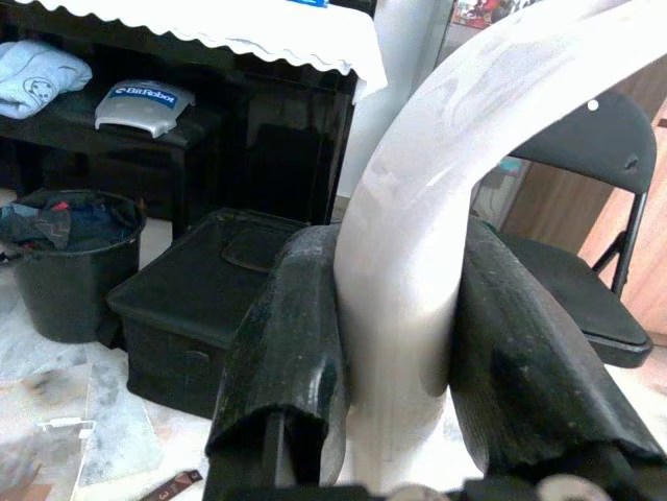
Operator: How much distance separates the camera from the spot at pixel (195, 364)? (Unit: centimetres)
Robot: The depth is 78.9 cm.
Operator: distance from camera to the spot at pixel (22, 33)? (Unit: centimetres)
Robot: Depth: 96.9 cm.
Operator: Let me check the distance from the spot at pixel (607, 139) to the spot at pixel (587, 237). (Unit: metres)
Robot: approx 0.404 m
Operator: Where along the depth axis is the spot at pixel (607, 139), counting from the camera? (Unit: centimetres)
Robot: The depth is 86.4 cm.
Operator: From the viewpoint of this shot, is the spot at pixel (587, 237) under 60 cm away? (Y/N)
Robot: N
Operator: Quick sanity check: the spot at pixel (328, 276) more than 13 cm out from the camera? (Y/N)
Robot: N
